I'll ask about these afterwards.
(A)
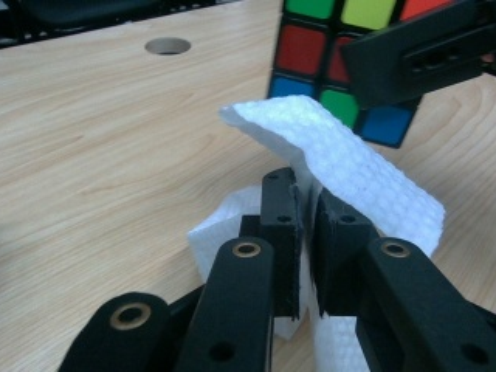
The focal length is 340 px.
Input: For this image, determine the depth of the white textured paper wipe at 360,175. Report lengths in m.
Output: 0.095 metres.
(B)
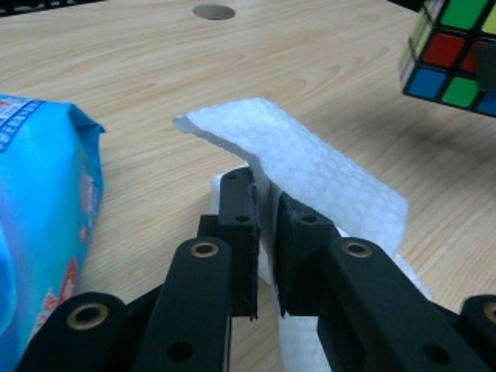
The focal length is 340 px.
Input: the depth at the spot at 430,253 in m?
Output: 0.188 metres.
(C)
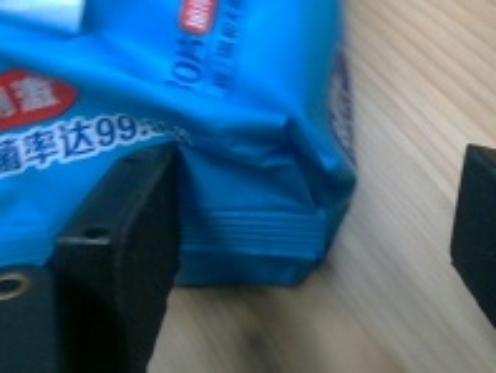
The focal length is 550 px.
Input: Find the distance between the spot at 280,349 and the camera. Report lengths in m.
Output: 0.129 metres.
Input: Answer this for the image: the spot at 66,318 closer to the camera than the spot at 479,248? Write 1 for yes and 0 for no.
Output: 1
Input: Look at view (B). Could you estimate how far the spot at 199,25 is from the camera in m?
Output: 0.361 metres.
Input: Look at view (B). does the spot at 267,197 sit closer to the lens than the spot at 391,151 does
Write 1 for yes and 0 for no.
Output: 1
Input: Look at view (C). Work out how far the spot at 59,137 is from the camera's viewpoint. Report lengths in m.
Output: 0.110 metres.
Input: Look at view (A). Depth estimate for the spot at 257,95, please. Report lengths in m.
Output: 0.307 metres.
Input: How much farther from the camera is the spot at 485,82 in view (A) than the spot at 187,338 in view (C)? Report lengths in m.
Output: 0.213 metres.
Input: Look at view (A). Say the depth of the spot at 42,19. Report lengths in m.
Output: 0.891 metres.
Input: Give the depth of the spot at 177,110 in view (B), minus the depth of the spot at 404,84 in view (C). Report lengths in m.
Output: 0.085 metres.
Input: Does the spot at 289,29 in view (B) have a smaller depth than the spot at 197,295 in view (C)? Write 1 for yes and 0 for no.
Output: 0
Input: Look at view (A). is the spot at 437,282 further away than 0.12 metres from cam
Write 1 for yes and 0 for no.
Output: 0
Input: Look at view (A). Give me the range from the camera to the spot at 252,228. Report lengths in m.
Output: 0.087 metres.
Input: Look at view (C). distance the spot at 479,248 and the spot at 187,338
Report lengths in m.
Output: 0.071 metres.
